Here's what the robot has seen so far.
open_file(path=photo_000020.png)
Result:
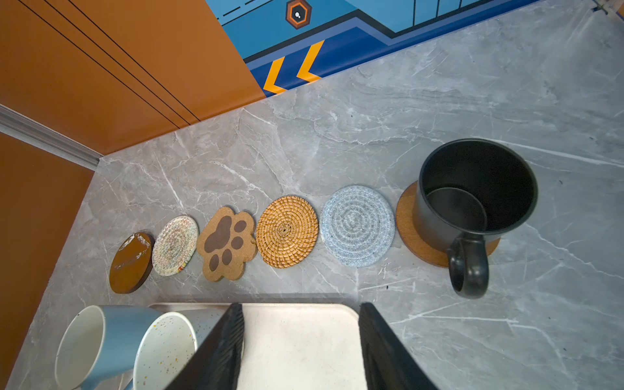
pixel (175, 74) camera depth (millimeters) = 470
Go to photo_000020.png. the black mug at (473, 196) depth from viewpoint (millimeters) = 254
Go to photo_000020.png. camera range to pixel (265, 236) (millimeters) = 353
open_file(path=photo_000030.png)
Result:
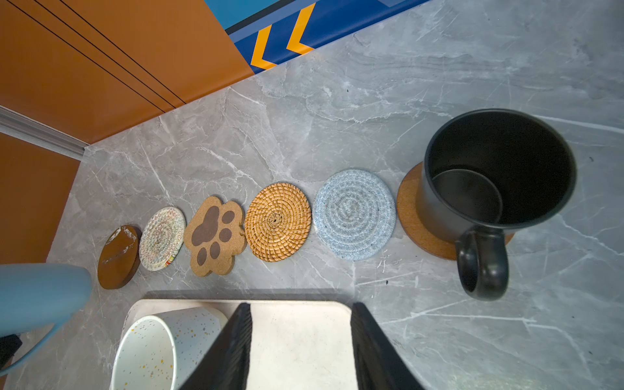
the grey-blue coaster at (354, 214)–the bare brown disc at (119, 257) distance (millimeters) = 439
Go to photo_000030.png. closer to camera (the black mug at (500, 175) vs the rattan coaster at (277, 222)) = black mug
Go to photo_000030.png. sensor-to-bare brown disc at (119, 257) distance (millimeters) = 409
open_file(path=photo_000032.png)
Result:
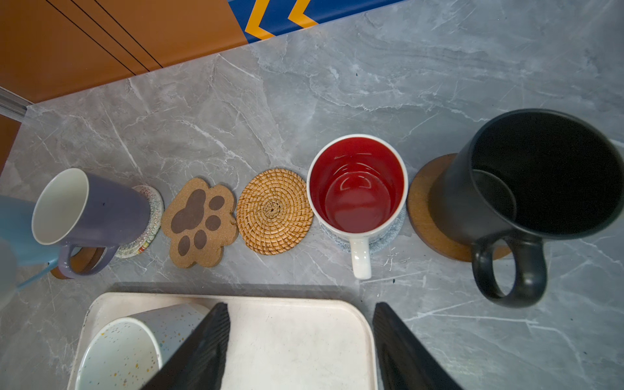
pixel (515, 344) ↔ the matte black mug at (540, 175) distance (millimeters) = 142
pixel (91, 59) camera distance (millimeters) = 448
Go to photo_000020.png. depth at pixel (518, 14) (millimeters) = 347
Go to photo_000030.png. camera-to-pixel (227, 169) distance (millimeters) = 390
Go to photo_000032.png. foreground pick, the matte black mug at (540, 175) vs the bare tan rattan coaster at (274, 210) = matte black mug
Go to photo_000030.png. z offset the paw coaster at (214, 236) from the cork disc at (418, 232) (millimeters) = 109
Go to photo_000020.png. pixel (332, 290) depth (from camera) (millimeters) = 291
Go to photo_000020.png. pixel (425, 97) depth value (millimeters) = 350
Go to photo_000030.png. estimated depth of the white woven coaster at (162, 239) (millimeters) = 387
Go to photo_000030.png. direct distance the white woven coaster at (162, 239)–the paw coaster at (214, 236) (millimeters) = 117
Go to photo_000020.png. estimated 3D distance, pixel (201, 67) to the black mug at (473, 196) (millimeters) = 520
